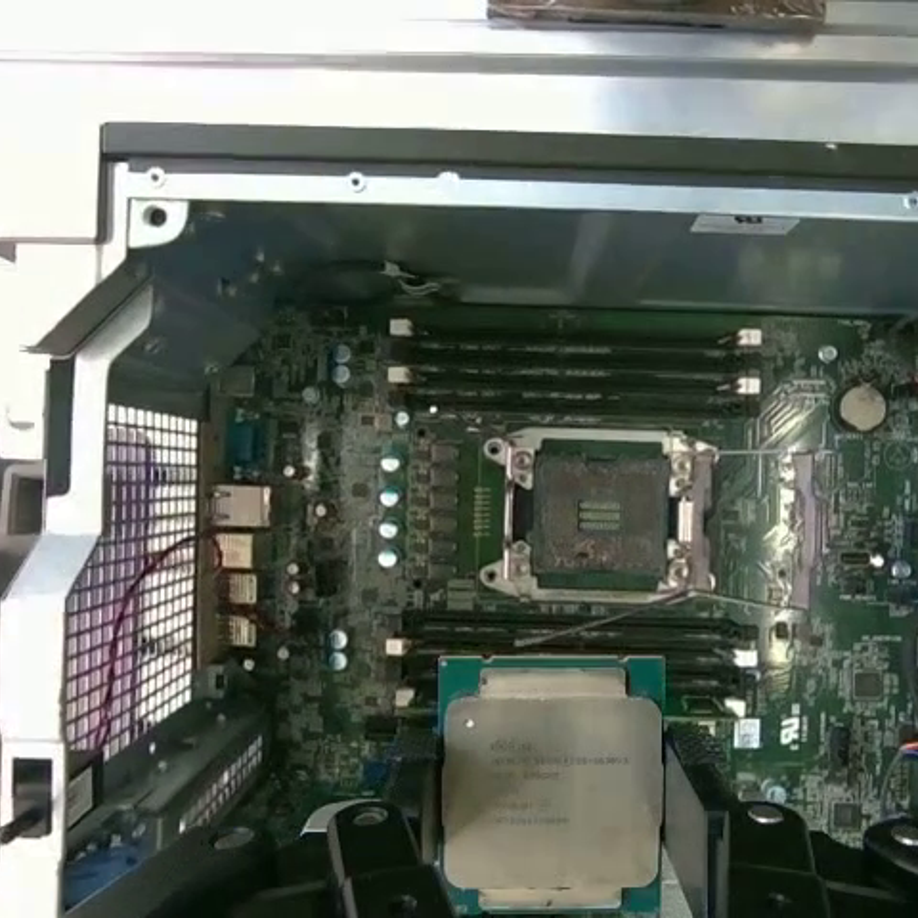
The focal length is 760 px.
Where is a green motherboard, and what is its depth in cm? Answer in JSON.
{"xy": [685, 488], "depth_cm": 33.1}
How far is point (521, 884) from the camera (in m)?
0.150
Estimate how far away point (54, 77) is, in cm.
35.7
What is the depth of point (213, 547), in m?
0.312
